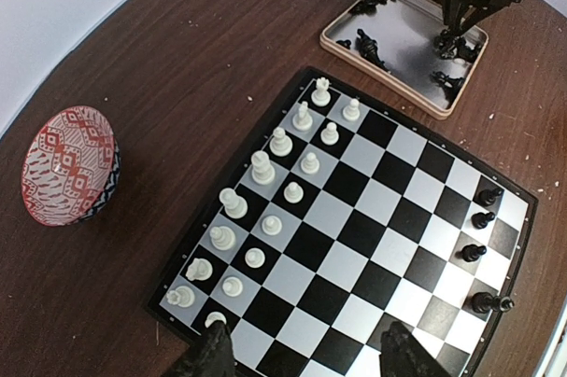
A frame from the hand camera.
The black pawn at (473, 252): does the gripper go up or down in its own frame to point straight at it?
down

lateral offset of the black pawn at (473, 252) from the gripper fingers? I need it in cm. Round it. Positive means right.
+14

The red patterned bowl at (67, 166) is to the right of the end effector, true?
nope

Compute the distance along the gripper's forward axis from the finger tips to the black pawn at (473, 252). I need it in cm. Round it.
13

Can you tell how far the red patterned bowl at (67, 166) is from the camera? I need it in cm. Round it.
27

